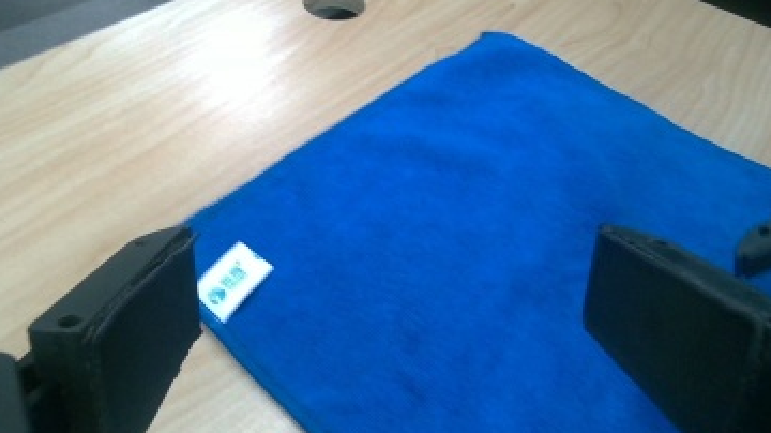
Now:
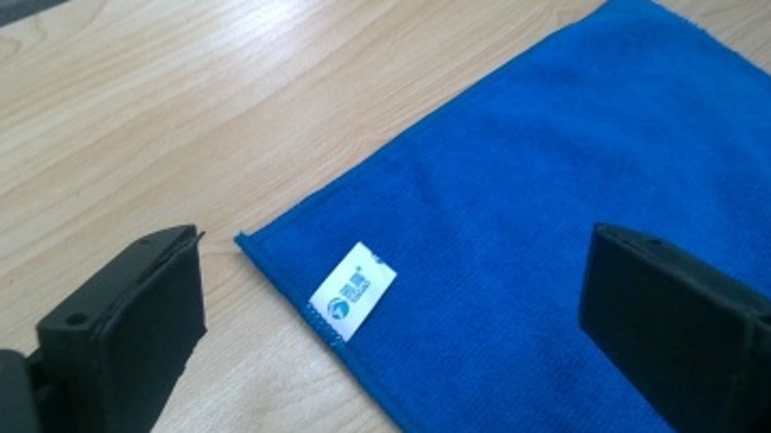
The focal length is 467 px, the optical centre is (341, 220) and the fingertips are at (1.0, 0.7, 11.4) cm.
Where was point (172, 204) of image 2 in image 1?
[84, 223]
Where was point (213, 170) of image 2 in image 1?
[122, 194]
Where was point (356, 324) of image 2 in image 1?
[232, 308]
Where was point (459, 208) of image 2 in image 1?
[333, 211]
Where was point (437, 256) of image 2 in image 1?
[310, 251]
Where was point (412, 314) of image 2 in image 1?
[285, 298]
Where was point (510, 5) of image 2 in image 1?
[394, 46]
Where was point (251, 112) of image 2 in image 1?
[161, 145]
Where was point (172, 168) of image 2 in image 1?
[87, 194]
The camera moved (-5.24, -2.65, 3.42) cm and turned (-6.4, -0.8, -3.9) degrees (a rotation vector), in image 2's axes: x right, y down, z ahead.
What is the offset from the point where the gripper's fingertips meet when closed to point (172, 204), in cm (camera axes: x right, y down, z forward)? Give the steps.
Same point in image 1: (84, 223)
Lens distortion: small
With the camera's turn undone = (84, 223) rotated by (6.4, 0.8, 3.9) degrees = (93, 154)
Disparity in x = 93 - 172 = -79 px
Pixels from centre = 93 - 341 = -248 px
Depth = (focal length * move right - pixels from centre * move ahead) / disparity = (467 * (-5.24) - (-248) * 3.42) / (-79) = (-2447.08 - (-848.16)) / (-79) = -1598.92 / (-79) = 20.2 cm
Right of the camera = (x - centre x) * depth / focal length = (172 - 341) * 20.2 / 467 = -7.3 cm
Down from the camera = (y - centre y) * depth / focal length = (204 - 220) * 20.2 / 467 = -0.7 cm
Offset = (right, down, depth) - fingertips = (-7.3, -0.7, 20.2) - (1.0, 0.7, 11.4) = (-8.3, -1.4, 8.8) cm
Between the fingers? no
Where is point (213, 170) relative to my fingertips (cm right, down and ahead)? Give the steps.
Same point in image 1: (122, 194)
Lens distortion: small
With the camera's turn undone = (122, 194) rotated by (6.4, 0.8, 3.9) degrees = (131, 127)
Disparity in x = 131 - 213 = -82 px
Pixels from centre = 131 - 341 = -210 px
Depth = (focal length * move right - pixels from centre * move ahead) / disparity = (467 * (-5.24) - (-210) * 3.42) / (-82) = (-2447.08 - (-718.2)) / (-82) = -1728.88 / (-82) = 21.1 cm
Right of the camera = (x - centre x) * depth / focal length = (213 - 341) * 21.1 / 467 = -5.8 cm
Down from the camera = (y - centre y) * depth / focal length = (170 - 220) * 21.1 / 467 = -2.3 cm
Offset = (right, down, depth) - fingertips = (-5.8, -2.3, 21.1) - (1.0, 0.7, 11.4) = (-6.8, -3.0, 9.7) cm
Between the fingers? no
